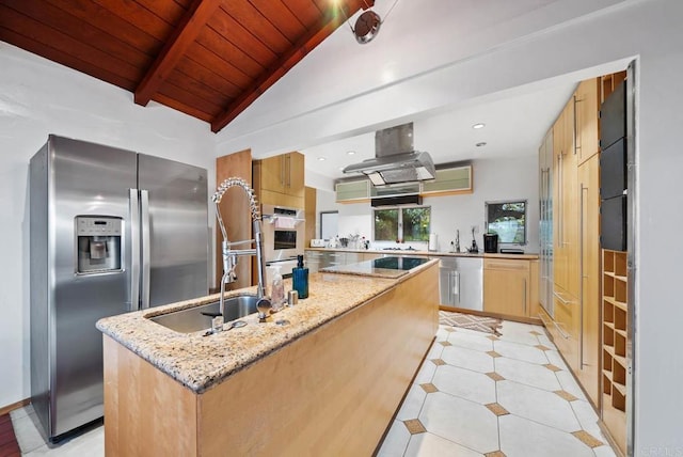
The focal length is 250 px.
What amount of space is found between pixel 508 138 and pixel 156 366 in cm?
403

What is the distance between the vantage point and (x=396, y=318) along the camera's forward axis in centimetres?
173

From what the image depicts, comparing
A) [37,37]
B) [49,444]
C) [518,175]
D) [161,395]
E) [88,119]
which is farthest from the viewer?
[518,175]

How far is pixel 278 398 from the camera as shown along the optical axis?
2.56 ft

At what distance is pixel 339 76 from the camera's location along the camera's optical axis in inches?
86.5

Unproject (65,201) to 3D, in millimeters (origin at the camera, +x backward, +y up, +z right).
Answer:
(-1547, 165, -1676)

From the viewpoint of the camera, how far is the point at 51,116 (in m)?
1.98

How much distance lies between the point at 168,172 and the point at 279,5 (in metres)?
1.57

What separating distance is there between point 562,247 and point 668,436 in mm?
1530

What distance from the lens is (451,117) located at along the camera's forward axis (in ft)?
9.07

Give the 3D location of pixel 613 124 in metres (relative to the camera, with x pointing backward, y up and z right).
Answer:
(-1.43, 0.58, 1.52)

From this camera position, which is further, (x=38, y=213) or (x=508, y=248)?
(x=508, y=248)

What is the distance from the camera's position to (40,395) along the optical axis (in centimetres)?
166

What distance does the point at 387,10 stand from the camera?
2057mm

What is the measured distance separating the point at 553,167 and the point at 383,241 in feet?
10.1

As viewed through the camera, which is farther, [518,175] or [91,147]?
[518,175]

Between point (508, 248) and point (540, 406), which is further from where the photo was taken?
point (508, 248)

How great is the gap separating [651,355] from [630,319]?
158 millimetres

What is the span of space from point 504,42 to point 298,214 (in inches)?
102

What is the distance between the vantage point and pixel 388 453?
1.47m

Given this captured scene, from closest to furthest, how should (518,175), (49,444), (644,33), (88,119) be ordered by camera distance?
(644,33), (49,444), (88,119), (518,175)

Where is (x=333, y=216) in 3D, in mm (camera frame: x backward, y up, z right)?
(-6086, 293, -191)

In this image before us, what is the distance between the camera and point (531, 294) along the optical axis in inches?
136
